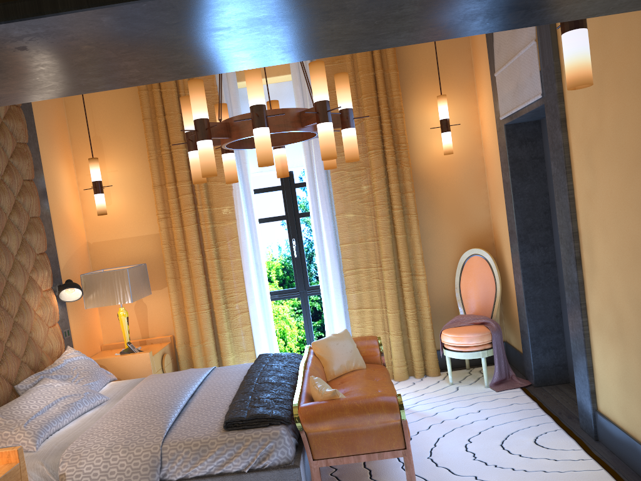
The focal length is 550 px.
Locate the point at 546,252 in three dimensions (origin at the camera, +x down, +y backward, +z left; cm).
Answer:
(0, -450, -183)

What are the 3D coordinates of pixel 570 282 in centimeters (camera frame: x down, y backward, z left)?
(19, -355, -160)

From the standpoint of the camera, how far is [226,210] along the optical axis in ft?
17.1

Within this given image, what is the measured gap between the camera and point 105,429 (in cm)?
327

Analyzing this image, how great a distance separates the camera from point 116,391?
426 cm

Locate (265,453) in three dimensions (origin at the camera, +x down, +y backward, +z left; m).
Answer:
(1.09, -2.99, 0.30)

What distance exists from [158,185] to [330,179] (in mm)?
1602

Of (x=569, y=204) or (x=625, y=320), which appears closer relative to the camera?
(x=625, y=320)

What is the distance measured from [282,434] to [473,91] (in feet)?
12.2

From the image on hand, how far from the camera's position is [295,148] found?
5513 millimetres

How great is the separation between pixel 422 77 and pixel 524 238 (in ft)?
6.01

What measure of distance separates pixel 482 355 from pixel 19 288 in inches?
144

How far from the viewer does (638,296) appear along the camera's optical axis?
2824 mm

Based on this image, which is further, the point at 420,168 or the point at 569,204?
the point at 420,168

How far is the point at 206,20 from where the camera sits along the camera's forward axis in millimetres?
1218

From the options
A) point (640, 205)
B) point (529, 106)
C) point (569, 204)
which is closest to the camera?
point (640, 205)

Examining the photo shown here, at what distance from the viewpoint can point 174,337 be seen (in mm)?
5459

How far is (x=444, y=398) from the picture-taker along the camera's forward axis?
15.1 feet

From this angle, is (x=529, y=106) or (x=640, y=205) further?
(x=529, y=106)

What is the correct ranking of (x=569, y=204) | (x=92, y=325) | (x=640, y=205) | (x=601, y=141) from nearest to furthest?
(x=640, y=205)
(x=601, y=141)
(x=569, y=204)
(x=92, y=325)

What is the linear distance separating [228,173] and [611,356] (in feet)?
8.59

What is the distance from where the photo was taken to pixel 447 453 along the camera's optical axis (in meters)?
3.59

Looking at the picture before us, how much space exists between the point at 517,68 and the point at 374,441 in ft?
8.95
